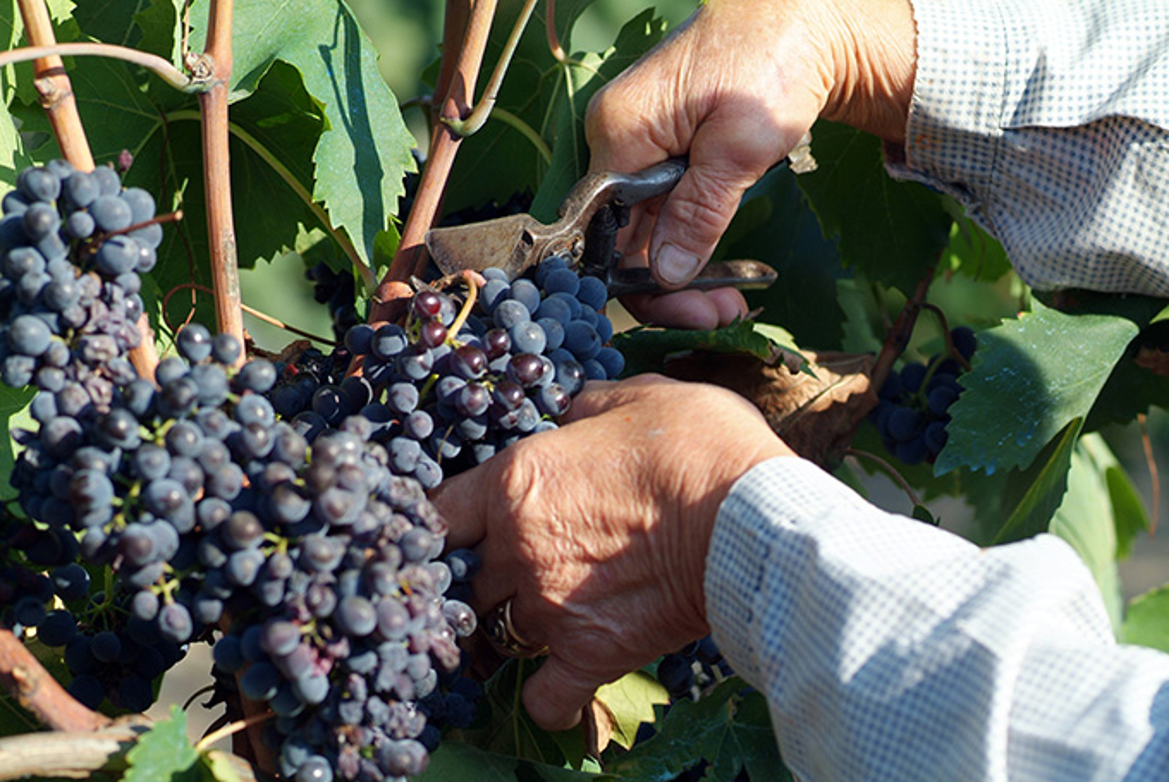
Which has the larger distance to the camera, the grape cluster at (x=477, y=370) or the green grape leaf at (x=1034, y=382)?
the green grape leaf

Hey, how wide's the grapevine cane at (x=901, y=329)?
0.4 in

